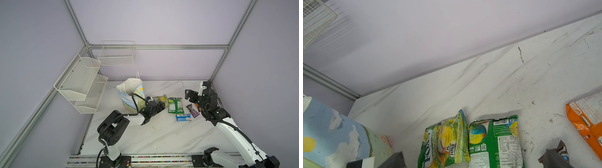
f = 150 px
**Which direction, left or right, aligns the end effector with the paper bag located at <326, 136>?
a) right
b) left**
b

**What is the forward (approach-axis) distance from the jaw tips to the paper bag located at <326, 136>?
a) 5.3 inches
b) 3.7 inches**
a

